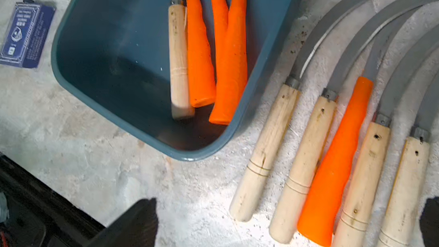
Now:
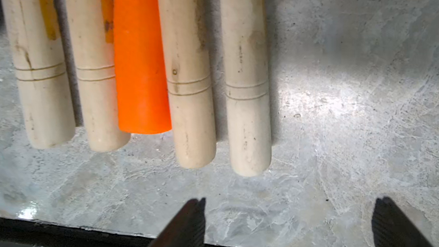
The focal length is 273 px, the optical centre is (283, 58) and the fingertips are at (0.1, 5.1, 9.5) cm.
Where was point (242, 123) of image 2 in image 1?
out of view
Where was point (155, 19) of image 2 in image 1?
[346, 173]
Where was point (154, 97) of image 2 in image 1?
[327, 218]
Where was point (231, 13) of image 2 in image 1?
[404, 193]
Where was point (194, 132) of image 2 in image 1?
out of view
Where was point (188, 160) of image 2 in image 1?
out of view
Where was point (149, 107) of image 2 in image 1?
[325, 225]
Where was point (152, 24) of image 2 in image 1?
[346, 174]
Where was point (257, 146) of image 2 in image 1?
out of view
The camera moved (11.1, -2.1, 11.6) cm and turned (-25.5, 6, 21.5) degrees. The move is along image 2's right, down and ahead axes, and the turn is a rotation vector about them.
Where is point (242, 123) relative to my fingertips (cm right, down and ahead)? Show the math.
Same point in image 1: out of view, so can't triangulate
Estimated depth ~ 14.2 cm
Right of the camera ~ -2.1 cm
Down from the camera ~ 3.2 cm
Offset = (right, down, depth) - fingertips = (-2.1, 3.2, 14.2) - (0.1, 5.1, 9.5) = (-2.2, -1.9, 4.7) cm
Is that point where the fingertips would close? no
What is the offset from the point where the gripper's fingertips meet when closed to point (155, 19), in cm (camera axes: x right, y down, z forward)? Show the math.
Same point in image 1: (346, 173)
Lens distortion: small
Without the rotation = (346, 173) rotated by (25.5, -6, -21.5) degrees = (327, 24)
Parallax in x = 327 - 155 = 172 px
Pixels from centre = 327 - 283 = 44 px
Depth = (focal length * move right - pixels from centre * move ahead) / parallax = (273 * 11.1 - 44 * 11.6) / 172 = (3030.3 - 510.4) / 172 = 2519.9 / 172 = 14.7 cm
Right of the camera = (x - centre x) * depth / focal length = (155 - 283) * 14.7 / 273 = -6.9 cm
Down from the camera = (y - centre y) * depth / focal length = (19 - 58) * 14.7 / 273 = -2.1 cm
Offset = (right, down, depth) - fingertips = (-6.9, -2.1, 14.7) - (0.1, 5.1, 9.5) = (-7.0, -7.2, 5.2) cm
Is that point where the fingertips would close? no
